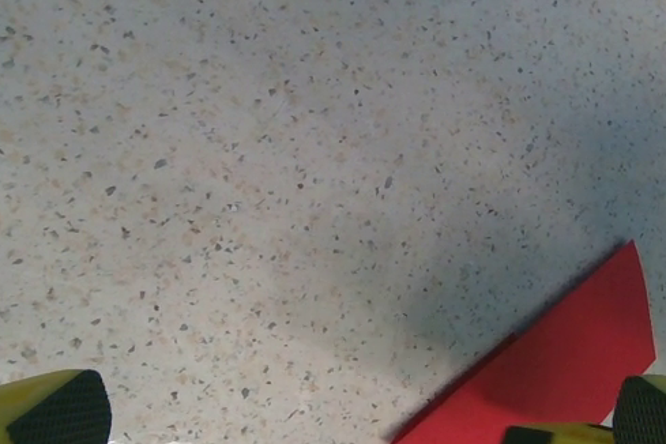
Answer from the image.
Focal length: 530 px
Question: Check the distance from my fingertips to the red paper sheet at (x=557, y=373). Roughly is fine.
Answer: 247 mm

